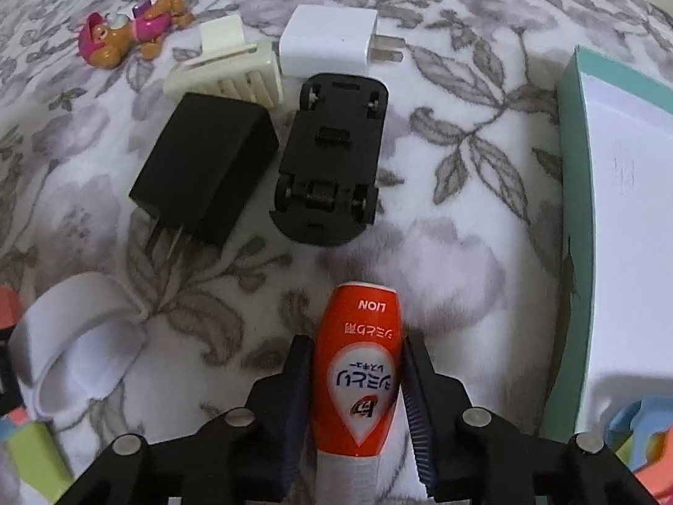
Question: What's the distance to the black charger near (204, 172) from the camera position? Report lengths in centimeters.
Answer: 12.4

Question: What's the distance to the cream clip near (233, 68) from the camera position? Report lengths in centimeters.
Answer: 14.2

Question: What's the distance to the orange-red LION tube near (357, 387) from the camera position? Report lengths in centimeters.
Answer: 10.1

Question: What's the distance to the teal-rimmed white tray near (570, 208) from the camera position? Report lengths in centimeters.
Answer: 13.2

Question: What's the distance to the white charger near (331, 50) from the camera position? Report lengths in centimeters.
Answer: 15.4

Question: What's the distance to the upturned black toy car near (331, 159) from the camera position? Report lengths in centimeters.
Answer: 13.0

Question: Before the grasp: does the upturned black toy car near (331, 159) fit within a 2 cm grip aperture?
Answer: no

